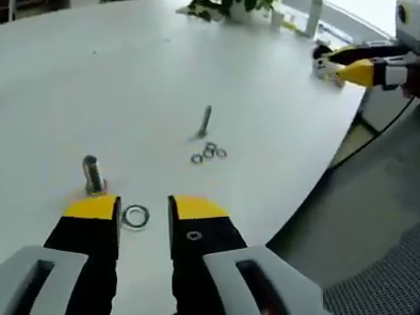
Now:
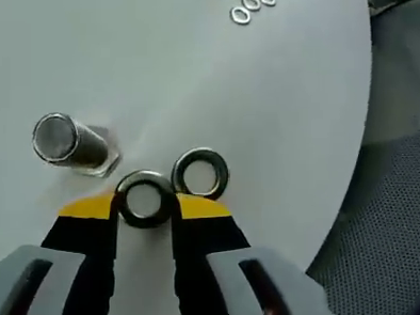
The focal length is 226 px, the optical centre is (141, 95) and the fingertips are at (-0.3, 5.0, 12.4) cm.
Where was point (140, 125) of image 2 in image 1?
[120, 186]
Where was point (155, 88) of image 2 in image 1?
[134, 175]
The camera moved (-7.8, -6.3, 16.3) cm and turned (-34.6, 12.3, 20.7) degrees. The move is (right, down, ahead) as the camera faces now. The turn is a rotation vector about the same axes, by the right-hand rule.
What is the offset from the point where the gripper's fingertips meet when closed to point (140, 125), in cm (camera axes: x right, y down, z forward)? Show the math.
Match in image 1: (120, 186)
Lens distortion: too large to triangulate
Depth by eye ≈ 14.0 cm
Right of the camera = (x − centre x) × depth / focal length = (140 − 141) × 14.0 / 226 = -0.1 cm
Down from the camera = (y − centre y) × depth / focal length = (125 − 95) × 14.0 / 226 = 1.9 cm
From the fingertips = (right, down, depth) − fingertips = (-0.1, 1.9, 14.0) − (-0.3, 5.0, 12.4) = (0.2, -3.1, 1.6) cm
Would closing now pinch that exact spot? no
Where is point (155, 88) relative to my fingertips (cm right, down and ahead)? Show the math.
Match in image 1: (134, 175)
Lens distortion: small
With the camera's turn undone = (134, 175) rotated by (34.6, -12.3, -20.7) degrees = (89, 43)
Parallax in x = 89 − 155 = -66 px
Pixels from centre = 89 − 141 = -52 px
Depth = (focal length × move right − pixels from centre × move ahead) / parallax = (226 × (-7.8) − (-52) × 16.3) / (-66) = (-1762.8 − (-847.6)) / (-66) = -915.2 / (-66) = 13.9 cm
Right of the camera = (x − centre x) × depth / focal length = (155 − 141) × 13.9 / 226 = 0.9 cm
Down from the camera = (y − centre y) × depth / focal length = (88 − 95) × 13.9 / 226 = -0.4 cm
From the fingertips = (right, down, depth) − fingertips = (0.9, -0.4, 13.9) − (-0.3, 5.0, 12.4) = (1.2, -5.4, 1.5) cm
Would closing now pinch that exact spot? no
